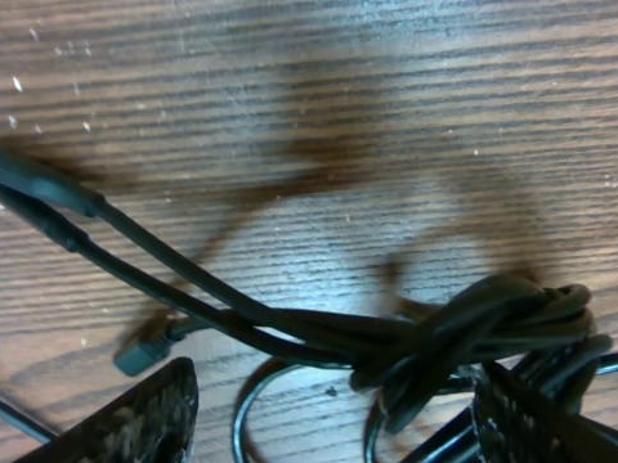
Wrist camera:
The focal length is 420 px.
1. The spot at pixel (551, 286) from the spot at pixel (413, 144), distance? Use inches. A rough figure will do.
Approximately 3 in.
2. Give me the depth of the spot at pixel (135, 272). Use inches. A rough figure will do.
Approximately 5 in.
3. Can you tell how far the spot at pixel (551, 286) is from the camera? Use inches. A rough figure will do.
Approximately 5 in.
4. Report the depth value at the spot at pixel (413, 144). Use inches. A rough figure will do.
Approximately 5 in.
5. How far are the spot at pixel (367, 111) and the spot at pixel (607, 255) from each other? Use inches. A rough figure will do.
Approximately 4 in.
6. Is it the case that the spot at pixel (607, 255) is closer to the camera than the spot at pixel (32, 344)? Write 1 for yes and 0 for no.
1
